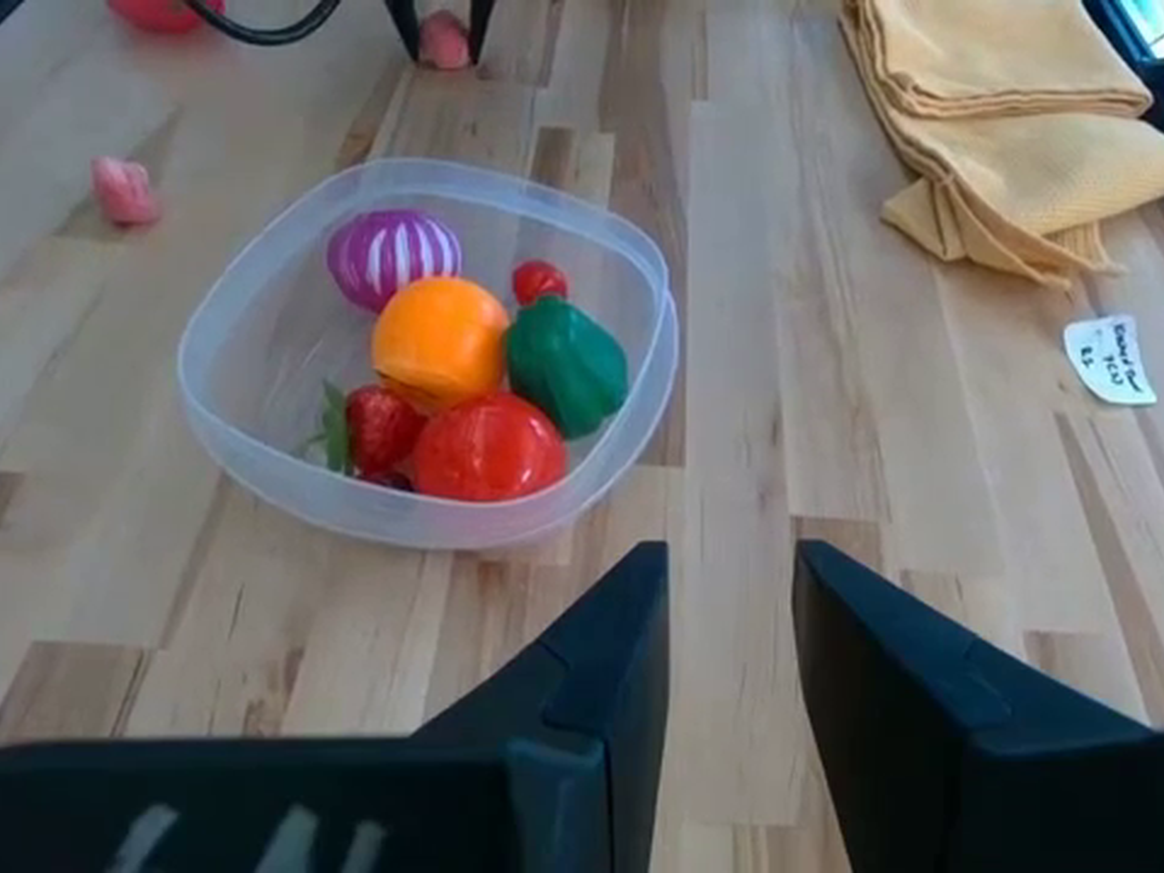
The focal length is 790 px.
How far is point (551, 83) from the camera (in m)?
0.48
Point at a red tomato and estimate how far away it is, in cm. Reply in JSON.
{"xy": [537, 277], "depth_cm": 34.9}
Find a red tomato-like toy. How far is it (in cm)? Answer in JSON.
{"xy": [493, 447], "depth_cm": 27.7}
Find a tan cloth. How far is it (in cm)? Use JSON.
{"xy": [1005, 93], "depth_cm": 51.0}
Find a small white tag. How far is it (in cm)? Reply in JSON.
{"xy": [1102, 338], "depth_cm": 40.9}
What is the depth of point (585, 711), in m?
0.06
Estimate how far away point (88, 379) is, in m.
0.32
